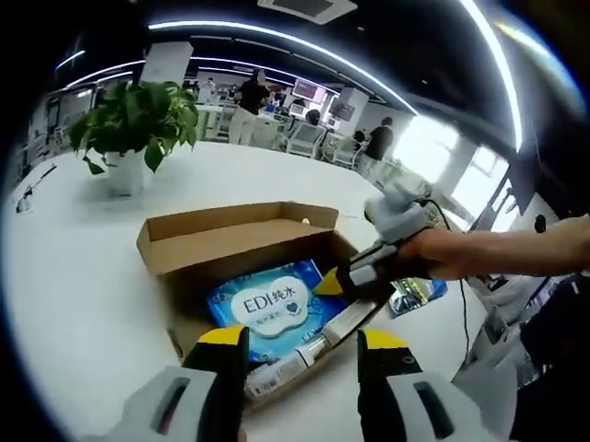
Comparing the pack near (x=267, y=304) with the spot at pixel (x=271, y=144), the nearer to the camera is the pack near (x=267, y=304).
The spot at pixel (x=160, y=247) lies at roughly 23.1 centimeters from the camera.
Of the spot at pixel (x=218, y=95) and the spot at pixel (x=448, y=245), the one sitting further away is the spot at pixel (x=218, y=95).
